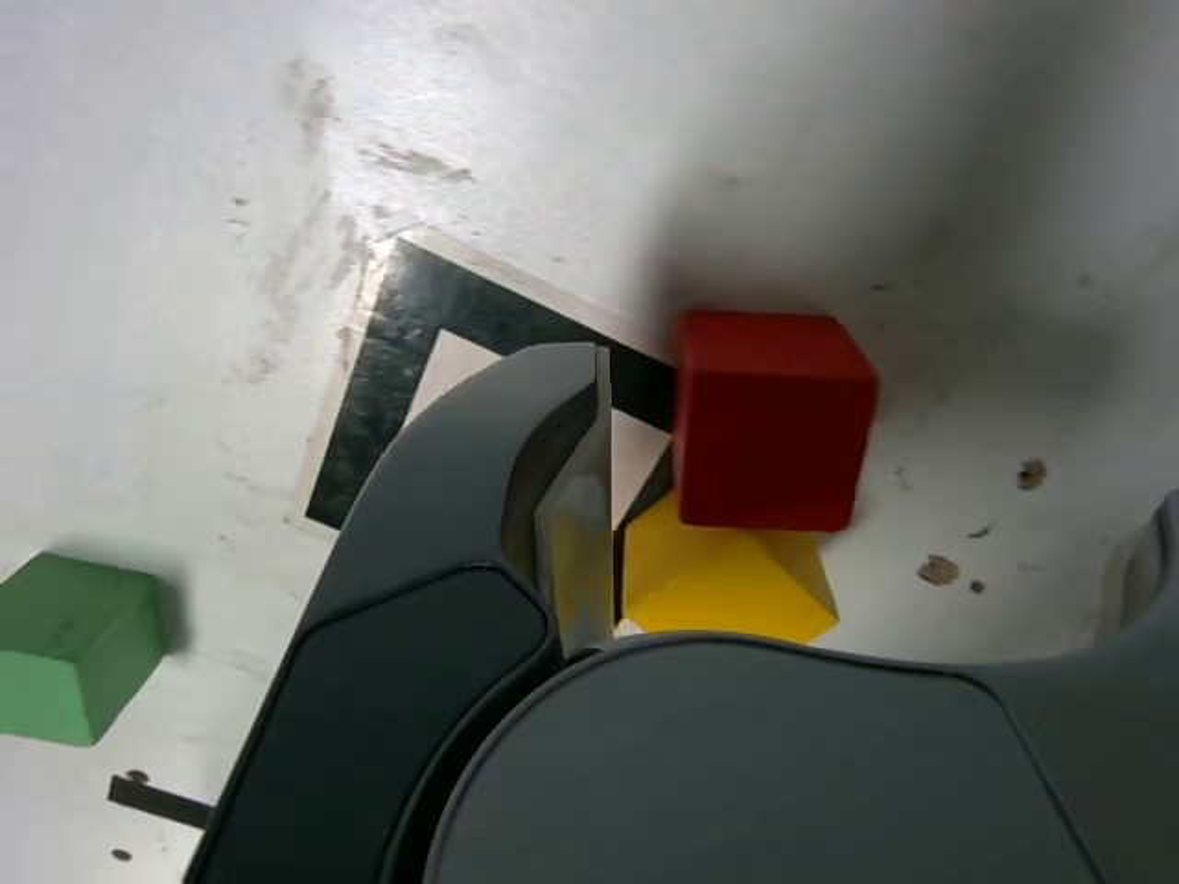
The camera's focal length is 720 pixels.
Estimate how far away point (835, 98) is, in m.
0.164
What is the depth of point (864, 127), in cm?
16.6
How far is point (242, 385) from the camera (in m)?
0.210
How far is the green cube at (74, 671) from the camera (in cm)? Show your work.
Physical size ≈ 5.7 cm
Opposite edges: (63, 742), (93, 562)
Size in the image = sqrt((93 - 63)^2 + (742 - 562)^2) = 182 px
Distance from the camera = focal length * physical size / size in the image = 720 * 5.7 / 182 = 22.5 cm
